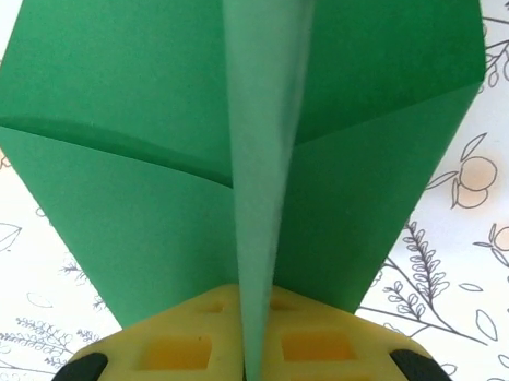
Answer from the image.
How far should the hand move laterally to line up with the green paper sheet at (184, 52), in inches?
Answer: left: 0.5in
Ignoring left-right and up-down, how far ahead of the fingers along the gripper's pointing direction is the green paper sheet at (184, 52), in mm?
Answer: 9mm
